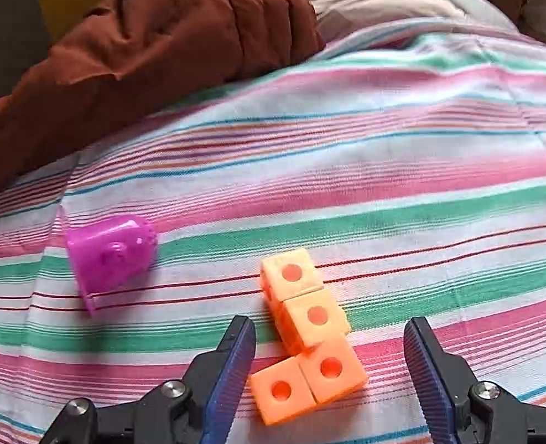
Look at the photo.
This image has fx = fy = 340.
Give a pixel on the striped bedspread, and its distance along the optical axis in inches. (442, 156), 7 inches
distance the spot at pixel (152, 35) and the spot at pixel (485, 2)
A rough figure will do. It comes to 17 inches.
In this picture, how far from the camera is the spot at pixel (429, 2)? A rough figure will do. Depth: 11 inches.
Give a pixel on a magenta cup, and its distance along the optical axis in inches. (113, 259), 6 inches
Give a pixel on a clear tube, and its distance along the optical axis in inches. I can't tell, because I don't see any clear tube.
